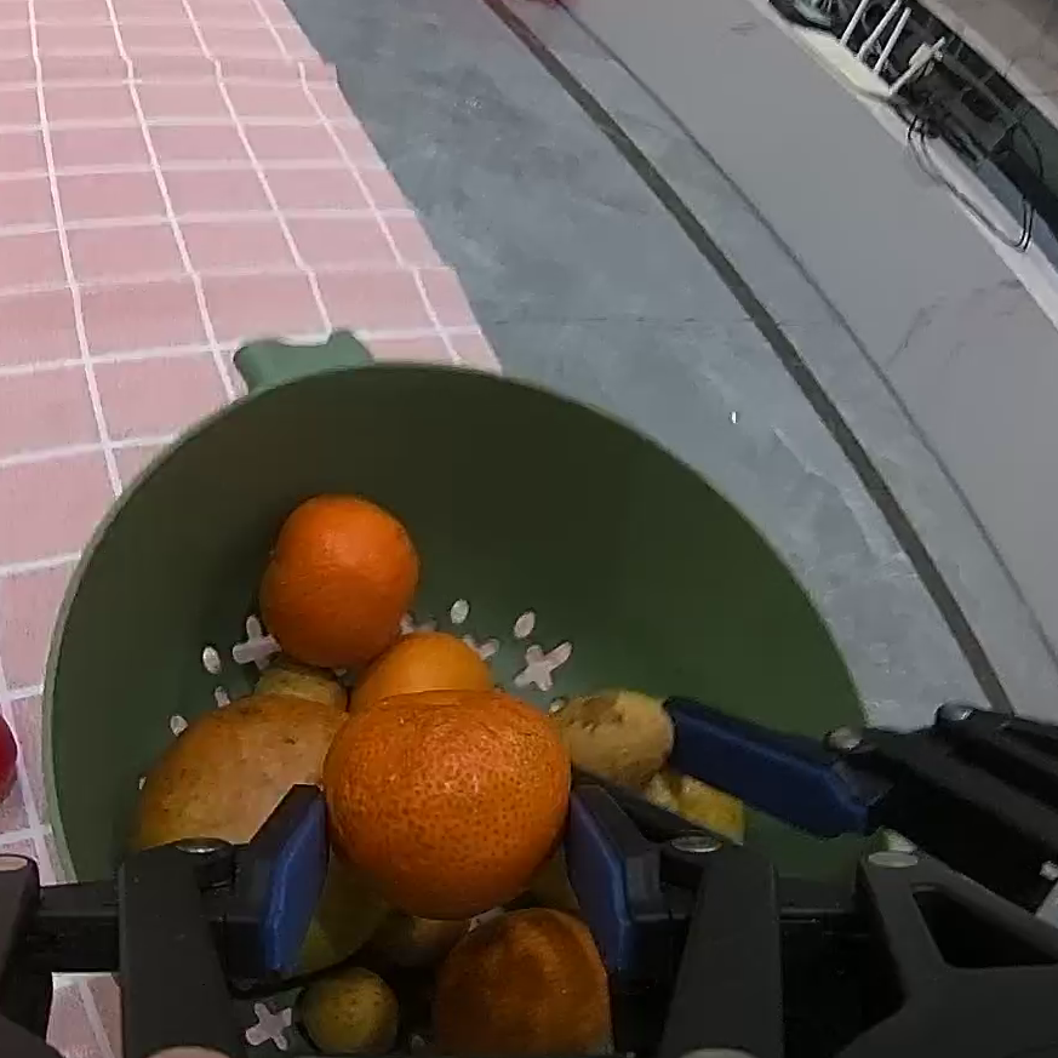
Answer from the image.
Q: With scissors working up from the picture's bottom, which of the orange mandarin near [447, 800] or the green colander do they reach first?
A: the orange mandarin
Q: Putting the orange mandarin near [447, 800] into the spot the green colander currently occupies means moving it which way in the image, left or right?
A: left
Q: Is the horizontal gap from the green colander to the left edge bigger than half the image width?
A: no
Q: If someone viewed this photo upside down, would the green colander look higher than the orange mandarin near [447, 800] to them?
A: no
